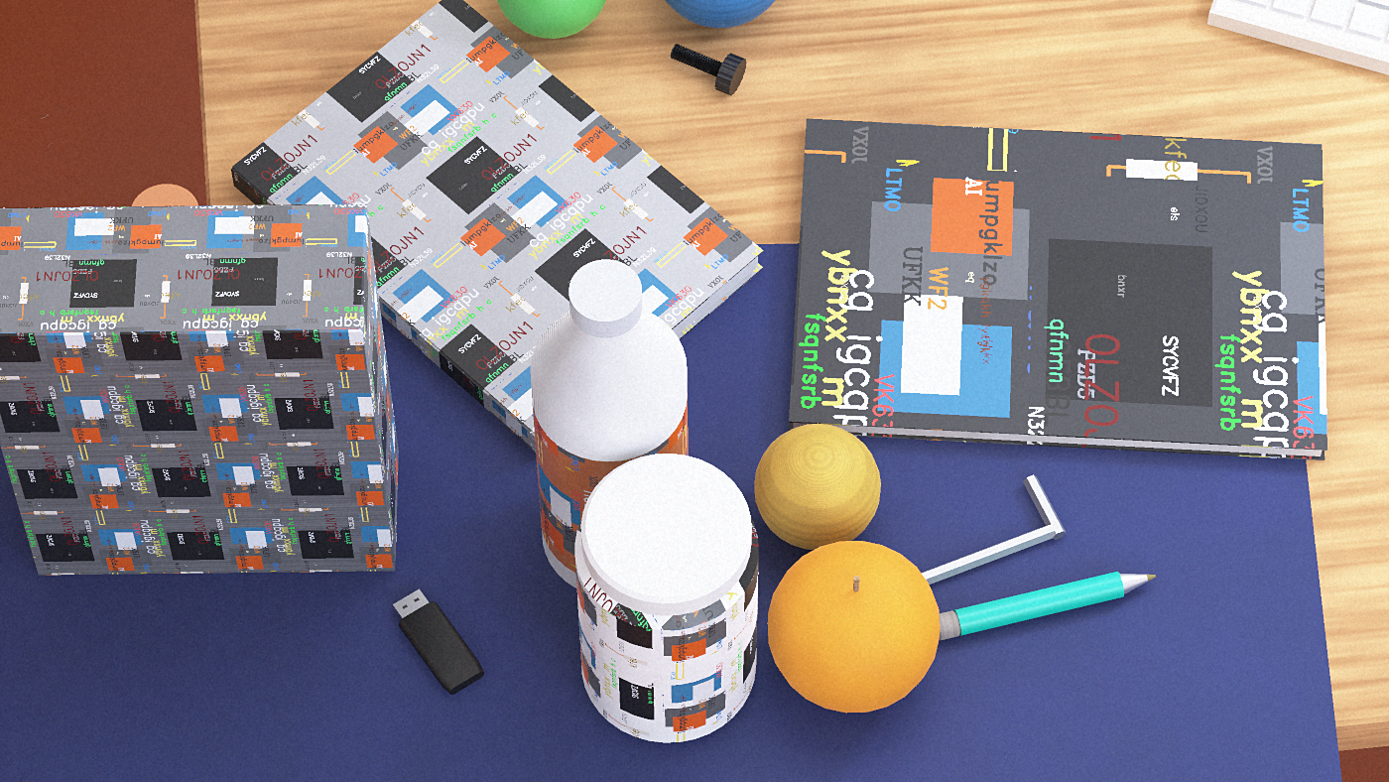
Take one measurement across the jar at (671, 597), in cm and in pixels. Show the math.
Real span ≈ 7.6 cm
Endpoints: (577, 597), (757, 597)
Apparent span = 757 - 577 = 180 px
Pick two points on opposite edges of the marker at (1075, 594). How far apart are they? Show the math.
Real span ≈ 10.1 cm
Endpoints: (940, 627), (1155, 575)
Apparent span = √((1155 - 940)² + (627 - 575)²) = 221 px
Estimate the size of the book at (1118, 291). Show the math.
Real span ≈ 24.5 cm
Endpoints: (798, 276), (1324, 302)
Apparent span = √((1324 - 798)² + (302 - 276)²) = 527 px
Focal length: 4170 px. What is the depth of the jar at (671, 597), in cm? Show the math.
Distance from the camera = focal length · real span / apparent span = 4170 · 7.6 / 180 = 176.1 cm
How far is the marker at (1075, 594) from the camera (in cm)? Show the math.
Distance from the camera = focal length · real span / apparent span = 4170 · 10.1 / 221 = 190.6 cm
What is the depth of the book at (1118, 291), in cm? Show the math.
Distance from the camera = focal length · real span / apparent span = 4170 · 24.5 / 527 = 193.9 cm
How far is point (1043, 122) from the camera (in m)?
2.001
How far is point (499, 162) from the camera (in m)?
1.971
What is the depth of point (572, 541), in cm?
183.6
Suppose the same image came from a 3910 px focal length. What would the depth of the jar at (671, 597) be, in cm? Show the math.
Distance from the camera = focal length · real span / apparent span = 3910 · 7.6 / 180 = 165.1 cm
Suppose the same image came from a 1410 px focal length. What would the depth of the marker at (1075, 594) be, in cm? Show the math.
Distance from the camera = focal length · real span / apparent span = 1410 · 10.1 / 221 = 64.4 cm
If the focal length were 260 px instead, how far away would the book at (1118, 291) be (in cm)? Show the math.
Distance from the camera = focal length · real span / apparent span = 260 · 24.5 / 527 = 12.1 cm
